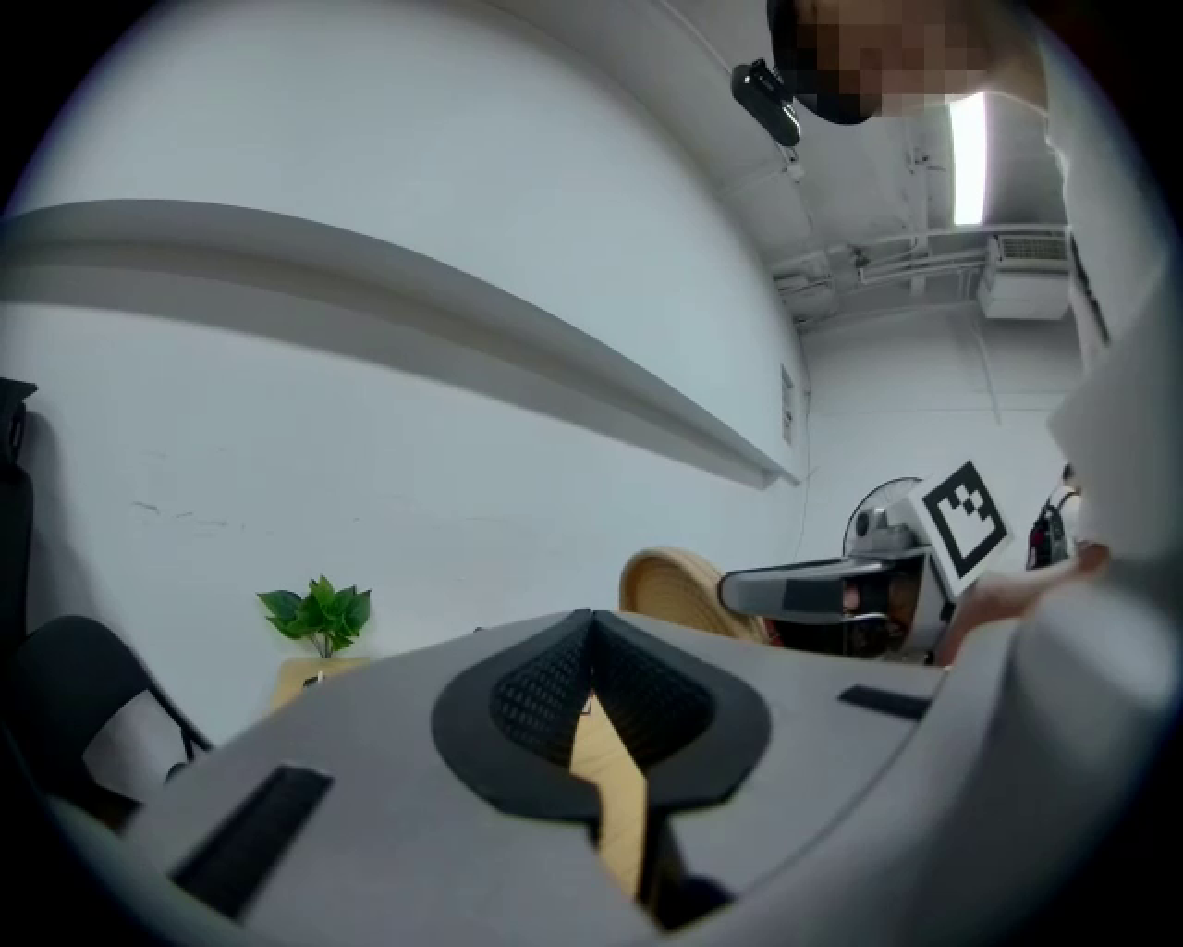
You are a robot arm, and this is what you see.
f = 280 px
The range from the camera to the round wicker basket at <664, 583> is 9.0in.
